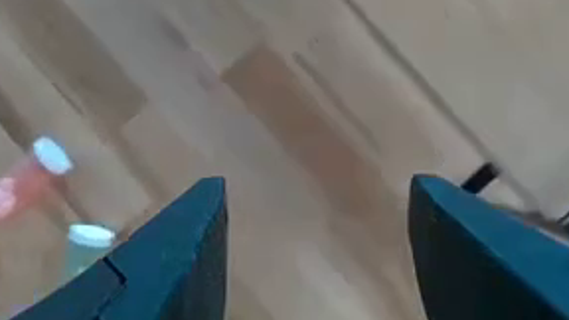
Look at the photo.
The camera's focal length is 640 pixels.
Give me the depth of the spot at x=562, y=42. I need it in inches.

Approximately 10.8 in.

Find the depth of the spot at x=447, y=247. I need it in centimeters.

Approximately 9.1 cm.

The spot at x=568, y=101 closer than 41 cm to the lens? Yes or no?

Yes.

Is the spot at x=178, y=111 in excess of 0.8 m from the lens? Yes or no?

No.

